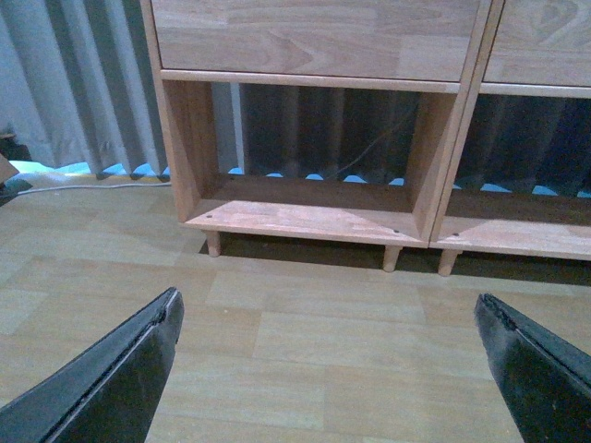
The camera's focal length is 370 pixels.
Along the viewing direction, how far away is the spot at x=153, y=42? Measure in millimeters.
683

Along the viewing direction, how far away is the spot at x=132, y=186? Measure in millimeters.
1308

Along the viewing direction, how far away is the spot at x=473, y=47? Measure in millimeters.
630

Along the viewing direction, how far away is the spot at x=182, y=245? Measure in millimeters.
1026

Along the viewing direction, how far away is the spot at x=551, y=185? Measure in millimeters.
1128

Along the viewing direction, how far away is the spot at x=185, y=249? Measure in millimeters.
1010

